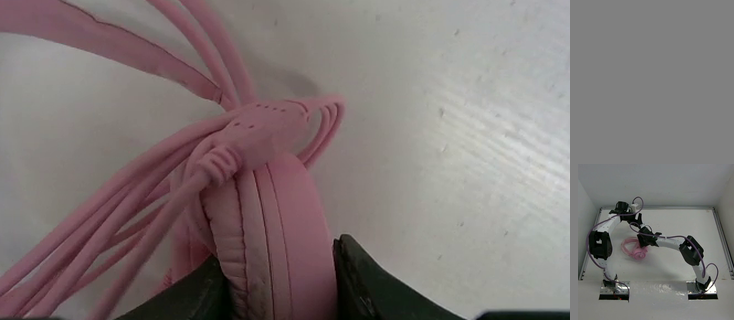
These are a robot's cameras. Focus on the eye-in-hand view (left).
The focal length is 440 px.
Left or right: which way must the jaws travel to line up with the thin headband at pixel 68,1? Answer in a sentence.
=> Pretty sure it's left.
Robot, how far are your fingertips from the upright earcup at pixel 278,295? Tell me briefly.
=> Estimated at 45 mm.
